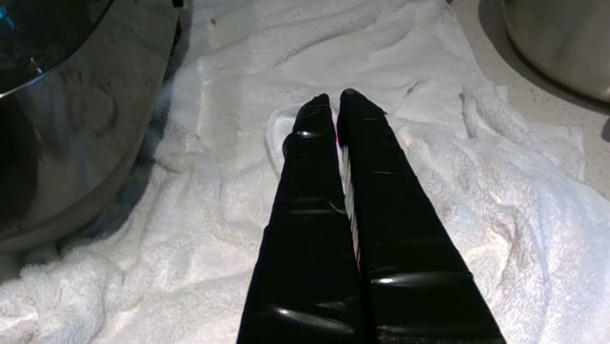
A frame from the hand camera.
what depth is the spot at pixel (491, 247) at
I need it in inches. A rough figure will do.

Roughly 12 in.

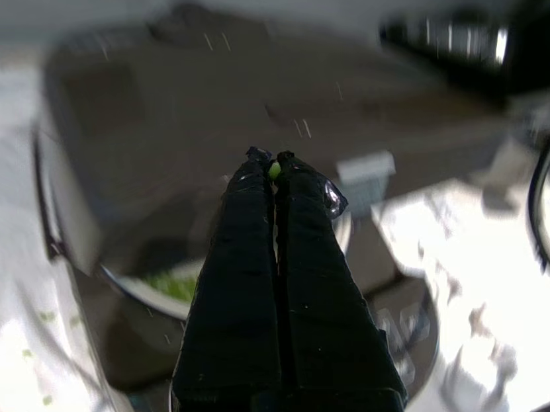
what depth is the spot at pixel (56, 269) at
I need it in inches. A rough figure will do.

Roughly 17 in.

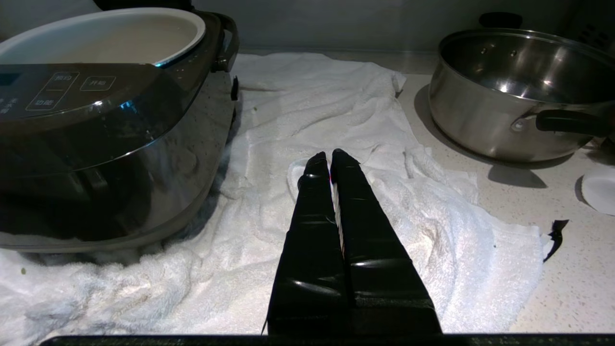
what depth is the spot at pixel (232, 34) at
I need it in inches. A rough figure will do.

Roughly 15 in.

